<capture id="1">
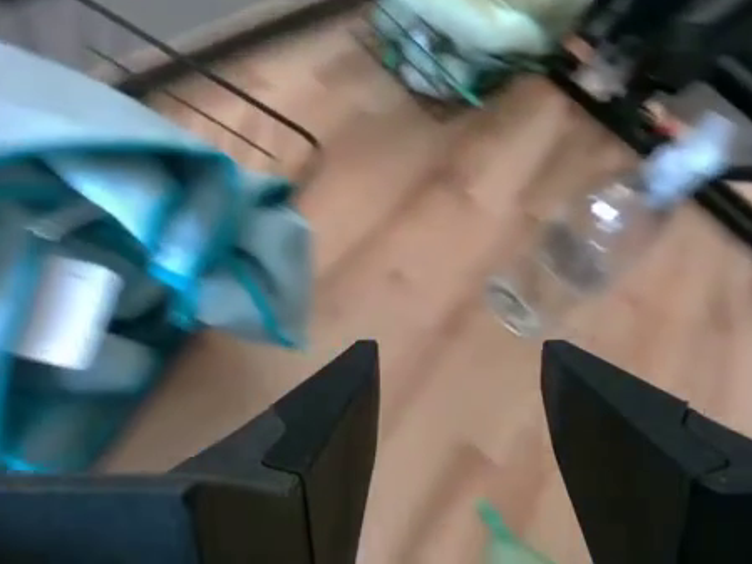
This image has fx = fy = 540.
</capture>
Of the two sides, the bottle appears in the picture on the right.
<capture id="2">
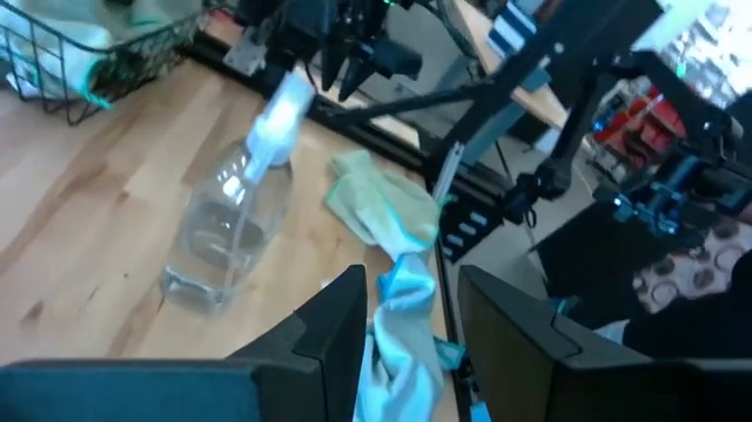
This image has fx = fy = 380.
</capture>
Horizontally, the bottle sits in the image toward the left.
